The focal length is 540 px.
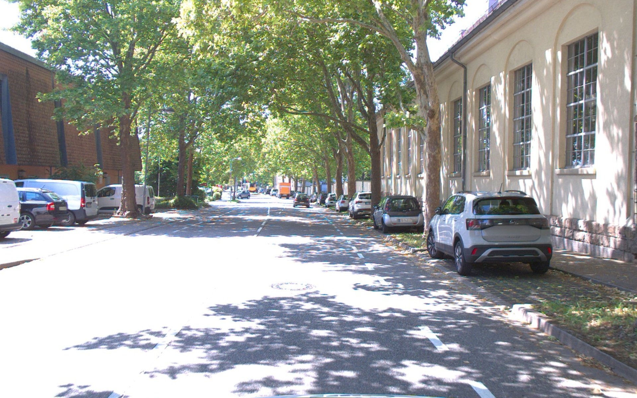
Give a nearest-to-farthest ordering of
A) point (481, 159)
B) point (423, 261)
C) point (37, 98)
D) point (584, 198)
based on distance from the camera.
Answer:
1. point (423, 261)
2. point (584, 198)
3. point (481, 159)
4. point (37, 98)

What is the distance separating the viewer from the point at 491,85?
20.0 m

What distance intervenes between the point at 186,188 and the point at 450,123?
33106 millimetres

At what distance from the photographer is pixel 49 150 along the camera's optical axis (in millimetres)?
28894

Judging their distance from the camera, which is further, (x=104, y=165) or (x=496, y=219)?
(x=104, y=165)

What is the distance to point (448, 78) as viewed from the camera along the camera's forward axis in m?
25.5

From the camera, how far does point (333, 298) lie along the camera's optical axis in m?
8.20

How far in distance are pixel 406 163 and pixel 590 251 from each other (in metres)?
23.4

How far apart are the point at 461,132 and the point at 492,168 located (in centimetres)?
406

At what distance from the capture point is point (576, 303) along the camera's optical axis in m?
7.30

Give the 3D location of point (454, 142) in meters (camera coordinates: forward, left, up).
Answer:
(25.54, -6.21, 2.43)

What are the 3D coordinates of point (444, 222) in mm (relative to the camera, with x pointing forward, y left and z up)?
(11970, -2692, -566)

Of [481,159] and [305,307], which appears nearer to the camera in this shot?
[305,307]

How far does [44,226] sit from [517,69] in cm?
1753

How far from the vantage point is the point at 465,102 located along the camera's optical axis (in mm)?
22717

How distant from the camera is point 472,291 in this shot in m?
8.97

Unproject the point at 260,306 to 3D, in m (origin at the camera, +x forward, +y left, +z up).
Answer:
(7.53, 0.88, -1.49)

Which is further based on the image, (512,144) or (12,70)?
(12,70)

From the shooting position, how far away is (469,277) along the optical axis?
33.8ft

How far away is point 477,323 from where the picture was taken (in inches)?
260

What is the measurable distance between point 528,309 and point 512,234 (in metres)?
3.17

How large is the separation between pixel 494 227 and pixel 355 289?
3.03m

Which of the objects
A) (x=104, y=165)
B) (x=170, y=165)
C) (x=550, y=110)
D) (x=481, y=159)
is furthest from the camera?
(x=170, y=165)
